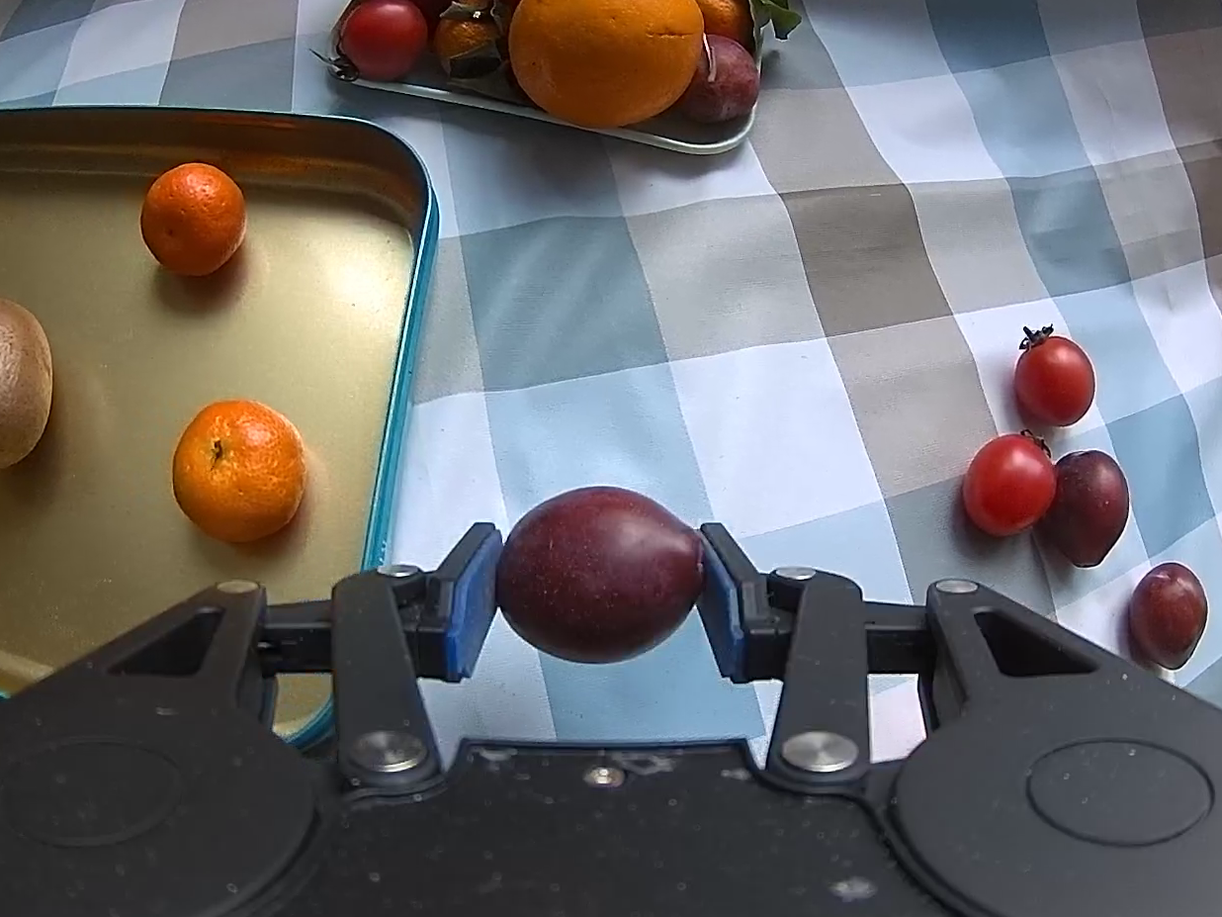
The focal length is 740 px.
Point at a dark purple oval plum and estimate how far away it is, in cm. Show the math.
Pixel: (598, 575)
Edge pixels: (599, 487), (599, 662)
Apparent span = 662 - 487 = 175 px
Physical span: about 3.2 cm
Distance = focal length * physical span / apparent span = 740 * 3.2 / 175 = 13.5 cm
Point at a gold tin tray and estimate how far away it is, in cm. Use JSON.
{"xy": [43, 239], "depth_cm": 23.2}
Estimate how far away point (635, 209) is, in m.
0.278
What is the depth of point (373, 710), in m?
0.066
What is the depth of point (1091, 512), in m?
0.222
